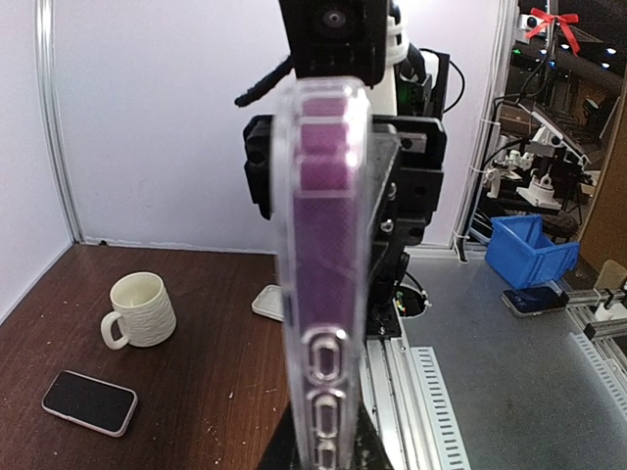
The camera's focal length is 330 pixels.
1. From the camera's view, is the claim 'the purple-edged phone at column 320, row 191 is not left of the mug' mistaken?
no
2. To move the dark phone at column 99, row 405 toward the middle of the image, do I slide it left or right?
right
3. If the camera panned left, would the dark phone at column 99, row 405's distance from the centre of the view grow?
no
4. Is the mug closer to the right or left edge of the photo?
left
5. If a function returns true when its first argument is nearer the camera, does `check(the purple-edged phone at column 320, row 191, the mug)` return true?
yes
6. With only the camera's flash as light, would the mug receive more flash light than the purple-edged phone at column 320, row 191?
no
